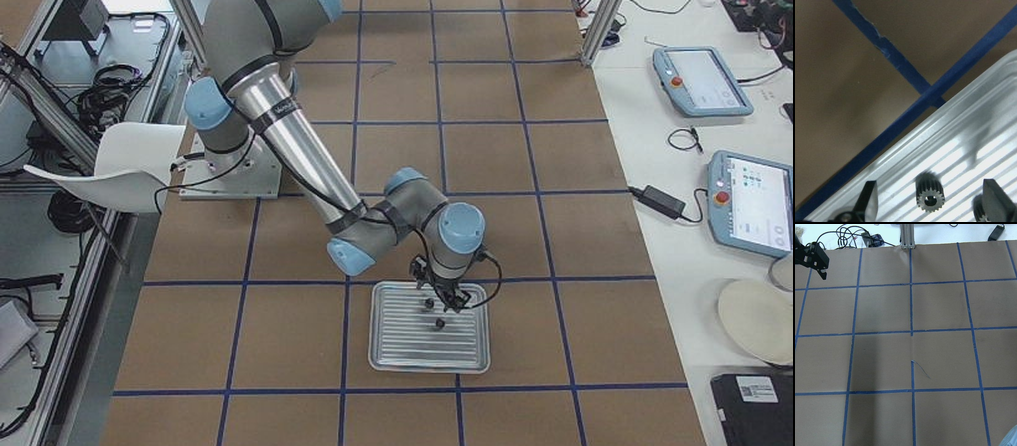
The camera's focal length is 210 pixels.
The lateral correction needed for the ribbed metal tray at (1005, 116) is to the right.
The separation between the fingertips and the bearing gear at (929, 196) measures 0.7 centimeters.
